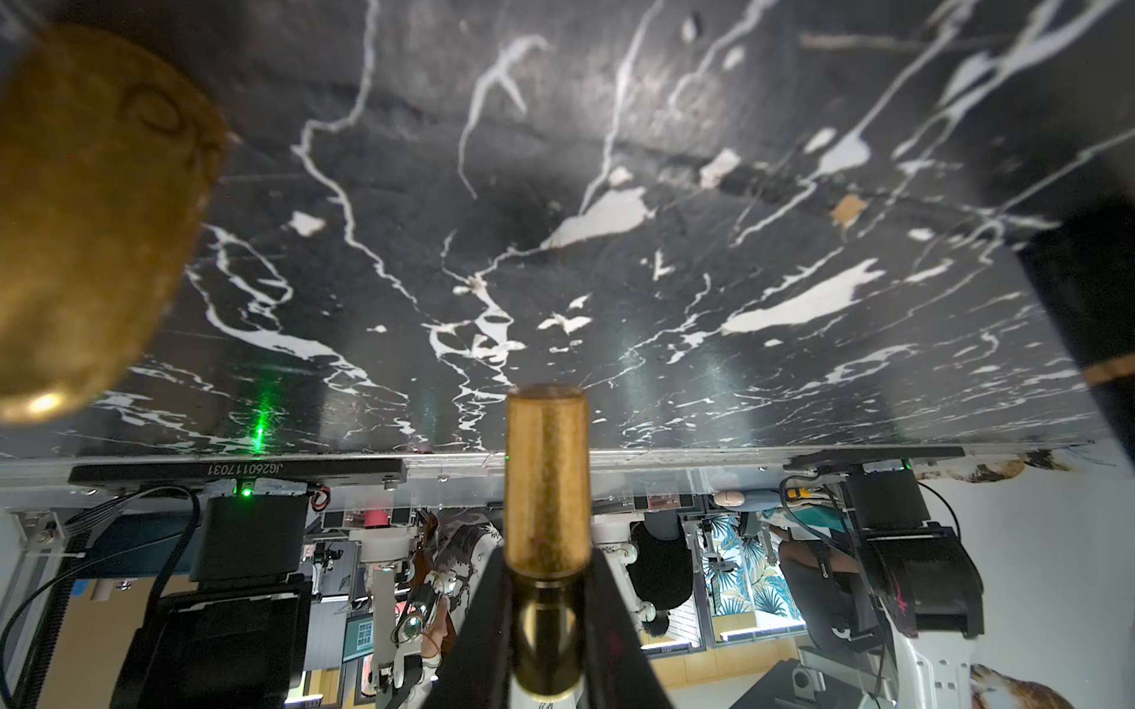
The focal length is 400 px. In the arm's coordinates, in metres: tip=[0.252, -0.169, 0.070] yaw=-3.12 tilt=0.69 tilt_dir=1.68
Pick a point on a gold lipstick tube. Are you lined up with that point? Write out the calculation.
Gold lipstick tube: pixel (547, 485)
Going straight down, the gripper lands at: (540, 331)
Offset right in the image ≈ 0.000 m
Offset up in the image ≈ 0.029 m (as if seen from straight overhead; perspective puts the point's pixel below the landing spot)
Image right, in the arm's axes = (cos(yaw), sin(yaw)) = (cos(-3.12), sin(-3.12)) = (-1.000, -0.022)
Image up, in the arm's axes = (-sin(yaw), cos(yaw)) = (0.022, -1.000)
Move = offset right × image right + offset up × image up = 0.000 × (-1.000, -0.022) + 0.029 × (0.022, -1.000) = (0.001, -0.029) m
New position = tip + move = (0.252, -0.169) + (0.001, -0.029) = (0.253, -0.198) m
Length of the move = √(0.001² + (-0.029)²) = 0.029 m
Lined up (within 0.02 m)? 0.029 ≥ 0.02, so no
